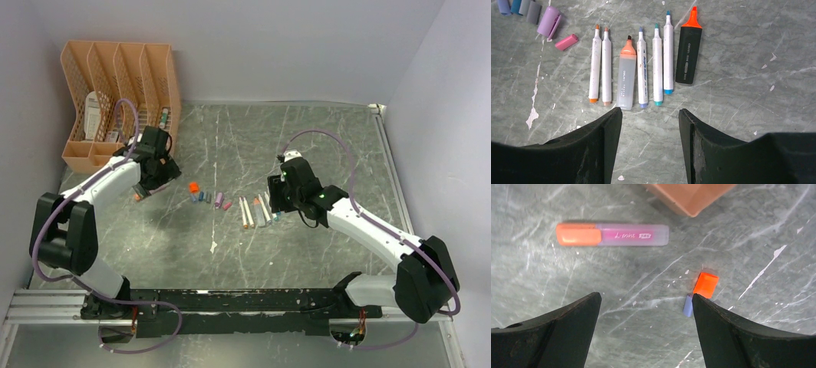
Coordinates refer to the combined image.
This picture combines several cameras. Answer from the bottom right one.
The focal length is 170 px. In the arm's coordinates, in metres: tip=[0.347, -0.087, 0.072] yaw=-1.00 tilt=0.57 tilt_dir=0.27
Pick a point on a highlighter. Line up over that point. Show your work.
Highlighter: pixel (633, 235)
Going straight down, the gripper lands at: (639, 273)
Error right in the picture ≈ -0.007 m
Error up in the picture ≈ 0.048 m
Picture right, in the arm's axes = (cos(yaw), sin(yaw)) = (cos(-1.00), sin(-1.00)) = (0.540, -0.841)
Picture up, in the arm's axes = (-sin(yaw), cos(yaw)) = (0.841, 0.540)
Move = error right * picture right + error up * picture up = -0.007 * (0.540, -0.841) + 0.048 * (0.841, 0.540) = (0.037, 0.032) m
Goal = tip + move = (0.347, -0.087) + (0.037, 0.032) = (0.384, -0.055) m
Length of the move = sqrt(0.037^2 + 0.032^2) = 0.049 m
Lined up to begin with (within 0.02 m)? 0.049 >= 0.02, so no
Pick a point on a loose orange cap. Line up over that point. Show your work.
Loose orange cap: pixel (706, 285)
Going straight down, the gripper lands at: (639, 273)
Error right in the picture ≈ 0.089 m
Error up in the picture ≈ -0.018 m
Picture right, in the arm's axes = (cos(yaw), sin(yaw)) = (cos(-1.00), sin(-1.00)) = (0.540, -0.841)
Picture up, in the arm's axes = (-sin(yaw), cos(yaw)) = (0.841, 0.540)
Move = error right * picture right + error up * picture up = 0.089 * (0.540, -0.841) + (-0.018) * (0.841, 0.540) = (0.033, -0.085) m
Goal = tip + move = (0.347, -0.087) + (0.033, -0.085) = (0.380, -0.172) m
Length of the move = sqrt(0.033^2 + (-0.085)^2) = 0.091 m
Lined up to begin with (within 0.02 m)? 0.091 >= 0.02, so no
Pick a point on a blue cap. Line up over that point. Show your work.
Blue cap: pixel (688, 305)
Going straight down, the gripper lands at: (639, 273)
Error right in the picture ≈ 0.069 m
Error up in the picture ≈ -0.050 m
Picture right, in the arm's axes = (cos(yaw), sin(yaw)) = (cos(-1.00), sin(-1.00)) = (0.540, -0.841)
Picture up, in the arm's axes = (-sin(yaw), cos(yaw)) = (0.841, 0.540)
Move = error right * picture right + error up * picture up = 0.069 * (0.540, -0.841) + (-0.050) * (0.841, 0.540) = (-0.005, -0.085) m
Goal = tip + move = (0.347, -0.087) + (-0.005, -0.085) = (0.342, -0.172) m
Length of the move = sqrt((-0.005)^2 + (-0.085)^2) = 0.085 m
Lined up to begin with (within 0.02 m)? 0.085 >= 0.02, so no
